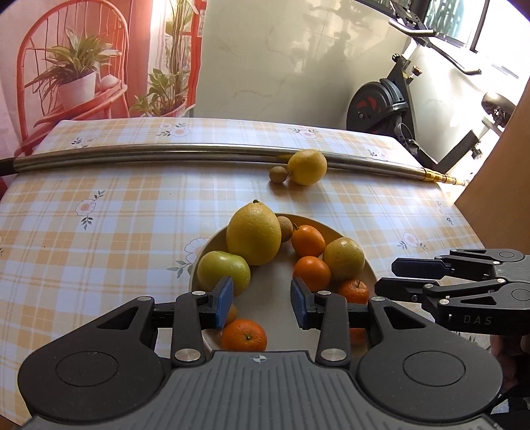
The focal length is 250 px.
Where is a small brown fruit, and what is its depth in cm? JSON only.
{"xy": [286, 233], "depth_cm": 27.4}
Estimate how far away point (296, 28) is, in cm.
107.1
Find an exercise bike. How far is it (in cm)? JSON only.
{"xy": [381, 108], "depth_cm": 110.9}
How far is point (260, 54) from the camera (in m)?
1.163
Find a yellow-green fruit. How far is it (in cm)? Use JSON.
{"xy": [252, 230], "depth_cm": 23.1}
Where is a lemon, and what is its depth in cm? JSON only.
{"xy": [343, 256], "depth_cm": 24.5}
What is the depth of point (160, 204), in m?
0.304
